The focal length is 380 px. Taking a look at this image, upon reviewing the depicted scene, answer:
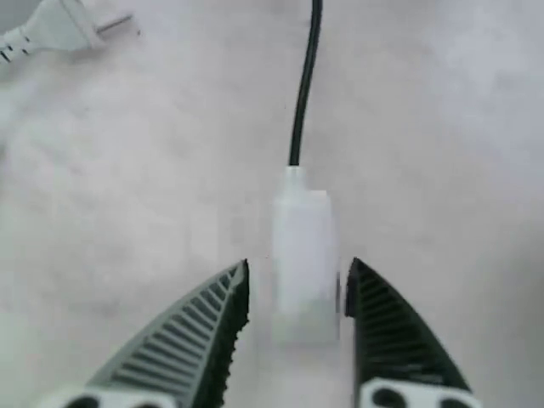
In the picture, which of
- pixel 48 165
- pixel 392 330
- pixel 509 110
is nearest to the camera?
pixel 392 330

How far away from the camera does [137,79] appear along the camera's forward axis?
160mm

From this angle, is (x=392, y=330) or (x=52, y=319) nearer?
(x=392, y=330)

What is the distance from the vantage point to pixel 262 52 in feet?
0.50

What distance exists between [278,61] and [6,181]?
0.13 meters

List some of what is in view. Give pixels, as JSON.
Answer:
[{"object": "white corded block", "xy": [301, 230]}]

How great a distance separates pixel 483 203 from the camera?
14.6cm

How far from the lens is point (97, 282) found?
0.557 ft

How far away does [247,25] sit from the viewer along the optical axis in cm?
15.2

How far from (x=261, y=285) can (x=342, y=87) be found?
86mm

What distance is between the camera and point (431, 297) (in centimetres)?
15.1

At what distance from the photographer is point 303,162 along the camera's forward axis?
0.15m

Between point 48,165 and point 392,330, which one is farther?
point 48,165

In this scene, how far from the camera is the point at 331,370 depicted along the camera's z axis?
0.521 ft

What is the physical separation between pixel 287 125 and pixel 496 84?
0.08 m

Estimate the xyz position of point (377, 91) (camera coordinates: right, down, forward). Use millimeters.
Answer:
(40, -43, 148)

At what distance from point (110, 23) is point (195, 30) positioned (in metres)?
0.04

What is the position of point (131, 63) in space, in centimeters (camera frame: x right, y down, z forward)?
(-5.9, -5.8, 16.0)
